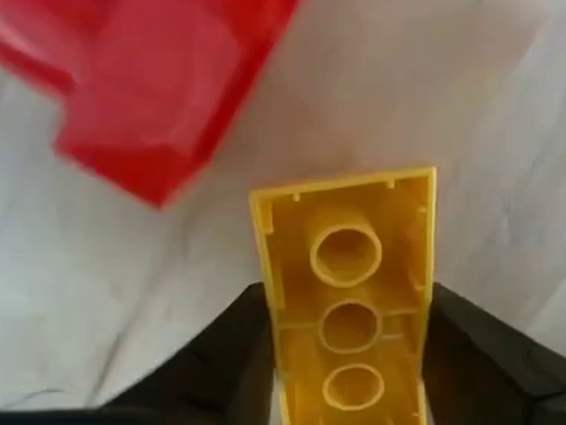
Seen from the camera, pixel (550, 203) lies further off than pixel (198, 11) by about 5 cm.
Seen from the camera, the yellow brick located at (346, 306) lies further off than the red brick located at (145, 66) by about 3 cm.
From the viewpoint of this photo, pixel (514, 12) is 9 cm away.
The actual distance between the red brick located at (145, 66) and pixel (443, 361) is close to 7 cm.
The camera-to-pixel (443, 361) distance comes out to 9 cm.
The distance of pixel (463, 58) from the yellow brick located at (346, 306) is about 6 cm.
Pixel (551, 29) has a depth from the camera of 10 cm.
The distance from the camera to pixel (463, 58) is 10 cm.
